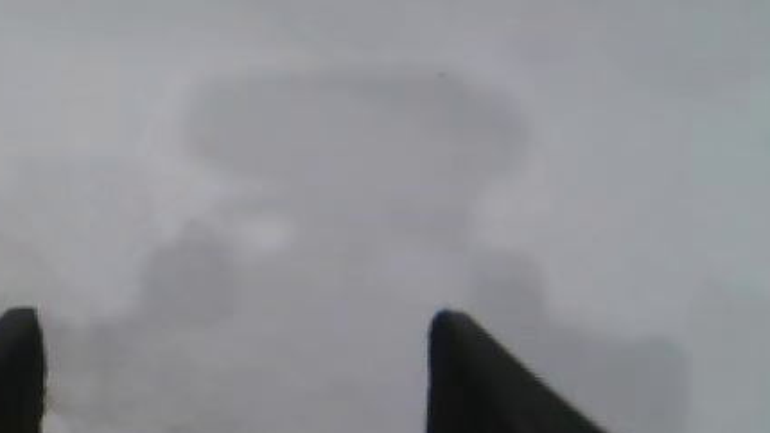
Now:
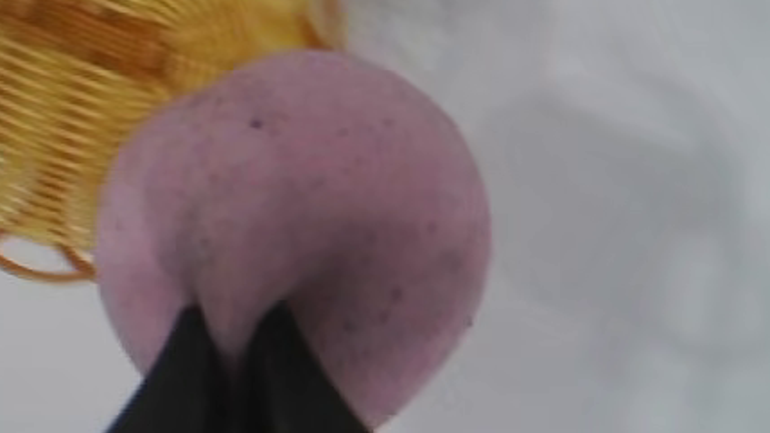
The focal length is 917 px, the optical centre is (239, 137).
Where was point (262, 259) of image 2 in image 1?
out of view
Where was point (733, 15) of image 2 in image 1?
[331, 408]
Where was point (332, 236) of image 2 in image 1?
out of view
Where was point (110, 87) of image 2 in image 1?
out of view
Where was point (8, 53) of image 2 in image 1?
out of view
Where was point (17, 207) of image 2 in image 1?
out of view
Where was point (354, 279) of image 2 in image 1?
out of view
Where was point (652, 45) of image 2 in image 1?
out of view
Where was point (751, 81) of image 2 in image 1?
out of view
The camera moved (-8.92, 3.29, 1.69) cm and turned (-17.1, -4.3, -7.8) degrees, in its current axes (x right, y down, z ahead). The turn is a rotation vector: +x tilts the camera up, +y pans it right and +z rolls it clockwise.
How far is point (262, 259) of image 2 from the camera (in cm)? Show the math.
In image 1: out of view, so can't triangulate
Estimated depth ≈ 11.6 cm
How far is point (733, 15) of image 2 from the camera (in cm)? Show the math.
In image 1: (331, 408)
Lens distortion: small
Without the rotation = (331, 408) rotated by (17.1, 4.3, 7.8) degrees = (378, 143)
Disparity in x = 378 - 733 = -355 px
Pixels from centre = 378 - 239 = 139 px
Depth = (focal length · move right - pixels from centre · move ahead) / disparity = (917 · (-8.92) - 139 · 1.69) / (-355) = (-8179.64 - 234.91) / (-355) = -8414.55 / (-355) = 23.7 cm
